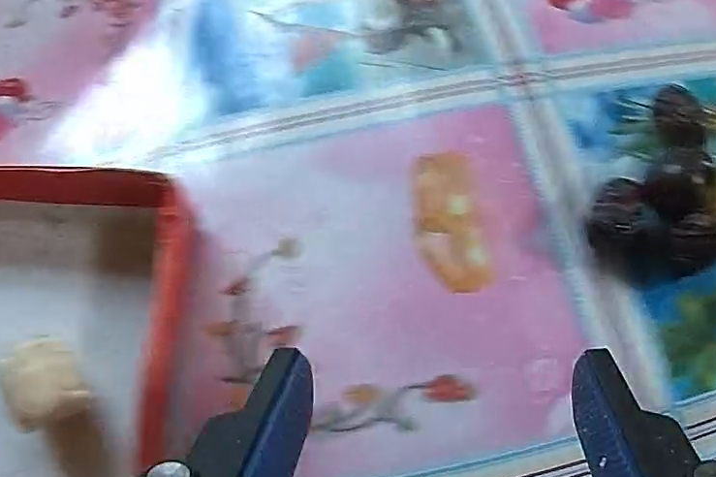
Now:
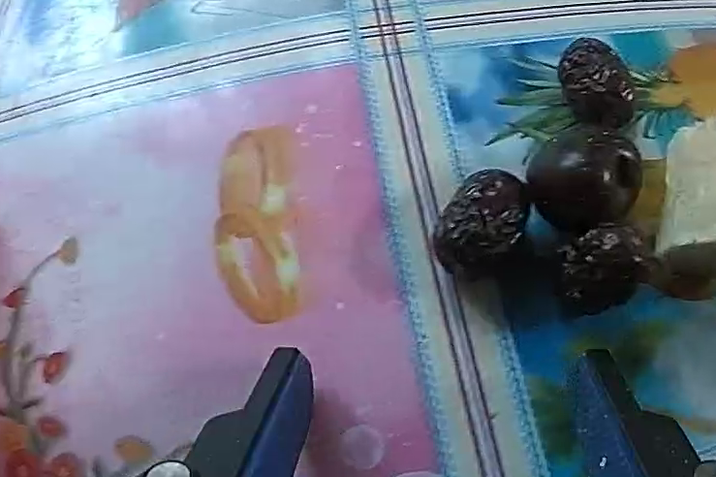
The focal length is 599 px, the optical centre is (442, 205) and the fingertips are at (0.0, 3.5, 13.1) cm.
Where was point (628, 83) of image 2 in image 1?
[702, 116]
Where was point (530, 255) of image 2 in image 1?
[646, 236]
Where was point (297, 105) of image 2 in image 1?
[463, 136]
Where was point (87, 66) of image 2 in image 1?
[273, 104]
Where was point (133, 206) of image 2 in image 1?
[338, 214]
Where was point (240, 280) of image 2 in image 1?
[439, 264]
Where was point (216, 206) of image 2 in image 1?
[411, 212]
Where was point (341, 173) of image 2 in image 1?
[505, 185]
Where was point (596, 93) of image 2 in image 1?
[682, 123]
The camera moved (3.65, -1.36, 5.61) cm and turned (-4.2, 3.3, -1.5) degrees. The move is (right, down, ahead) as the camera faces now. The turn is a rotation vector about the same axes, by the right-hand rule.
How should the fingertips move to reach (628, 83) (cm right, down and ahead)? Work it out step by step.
In image 1: (702, 116)
Lens distortion: too large to triangulate
Depth ≈ 15.2 cm
Right of the camera ≈ 5.0 cm
Down from the camera ≈ -3.2 cm
From the fingertips = (right, down, depth) − fingertips = (5.0, -3.2, 15.2) − (0.0, 3.5, 13.1) = (5.0, -6.7, 2.1) cm
Would the fingertips close on that exact spot? no
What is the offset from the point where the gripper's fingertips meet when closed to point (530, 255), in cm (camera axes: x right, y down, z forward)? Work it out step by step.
In image 1: (646, 236)
Lens distortion: too large to triangulate
Depth ≈ 14.3 cm
Right of the camera = (x − centre x) × depth / focal length = (530 − 442) × 14.3 / 599 = 2.1 cm
Down from the camera = (y − centre y) × depth / focal length = (255 − 205) × 14.3 / 599 = 1.2 cm
From the fingertips = (right, down, depth) − fingertips = (2.1, 1.2, 14.3) − (0.0, 3.5, 13.1) = (2.1, -2.3, 1.2) cm
Would the fingertips close on that exact spot? no
